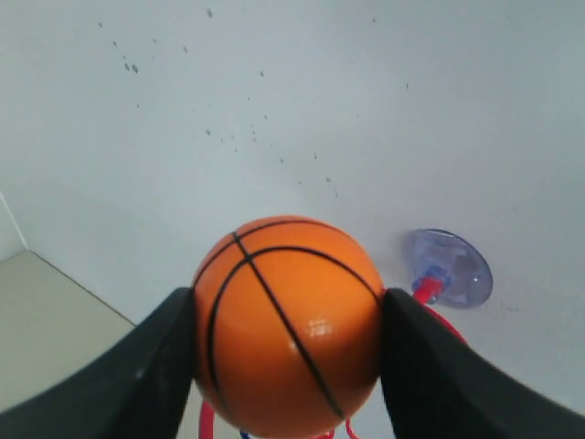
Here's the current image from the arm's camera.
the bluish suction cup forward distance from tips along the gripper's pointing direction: 7.6 cm.
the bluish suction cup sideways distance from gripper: Right 6.7 cm.
